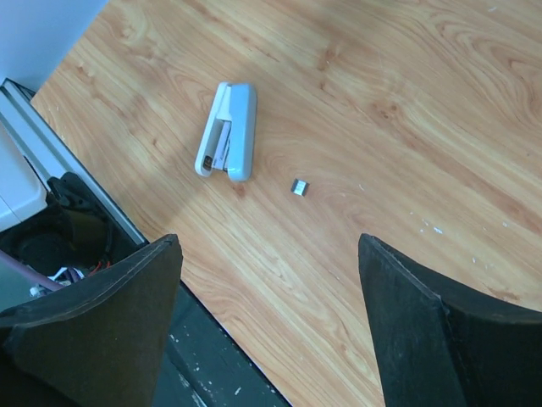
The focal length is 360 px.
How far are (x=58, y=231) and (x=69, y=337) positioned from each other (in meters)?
0.299

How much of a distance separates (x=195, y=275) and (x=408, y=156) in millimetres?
250

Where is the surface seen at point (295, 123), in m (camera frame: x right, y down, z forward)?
(0.027, -0.085, 0.387)

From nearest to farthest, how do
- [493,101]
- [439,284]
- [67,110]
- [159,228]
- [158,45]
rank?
[439,284] < [493,101] < [159,228] < [158,45] < [67,110]

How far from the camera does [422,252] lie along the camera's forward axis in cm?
32.9

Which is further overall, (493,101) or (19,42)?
(19,42)

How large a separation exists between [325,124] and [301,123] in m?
0.026

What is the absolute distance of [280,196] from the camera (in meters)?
0.378

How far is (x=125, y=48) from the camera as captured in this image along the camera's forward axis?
1.569 feet

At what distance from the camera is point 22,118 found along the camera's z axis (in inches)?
20.20

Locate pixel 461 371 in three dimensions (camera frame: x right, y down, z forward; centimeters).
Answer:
(3.6, 3.1, 6.8)

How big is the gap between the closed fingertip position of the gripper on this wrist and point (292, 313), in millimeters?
225

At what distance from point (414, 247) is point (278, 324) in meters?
0.149

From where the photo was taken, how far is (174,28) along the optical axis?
18.08 inches

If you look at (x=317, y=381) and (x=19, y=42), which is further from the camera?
(x=19, y=42)

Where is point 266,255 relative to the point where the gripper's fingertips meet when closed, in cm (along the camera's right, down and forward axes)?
(0.2, 3.6, 22.3)

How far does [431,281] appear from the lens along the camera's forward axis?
3.72 inches

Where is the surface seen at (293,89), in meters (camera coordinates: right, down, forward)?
(0.024, -0.124, 0.394)

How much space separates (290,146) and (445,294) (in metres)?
0.311

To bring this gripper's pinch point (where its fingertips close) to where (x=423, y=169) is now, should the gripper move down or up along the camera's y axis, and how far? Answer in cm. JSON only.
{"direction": "up", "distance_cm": 4.9}

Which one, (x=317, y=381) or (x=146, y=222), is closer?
(x=317, y=381)

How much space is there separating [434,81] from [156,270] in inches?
13.14

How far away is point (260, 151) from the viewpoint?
39.4 cm

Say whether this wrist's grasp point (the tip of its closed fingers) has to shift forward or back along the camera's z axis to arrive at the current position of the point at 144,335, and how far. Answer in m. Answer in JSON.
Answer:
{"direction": "back", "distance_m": 0.041}

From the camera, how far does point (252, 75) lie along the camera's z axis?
0.413m

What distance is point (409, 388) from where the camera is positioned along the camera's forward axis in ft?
0.309

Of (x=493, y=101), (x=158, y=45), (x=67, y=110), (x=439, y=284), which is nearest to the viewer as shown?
(x=439, y=284)
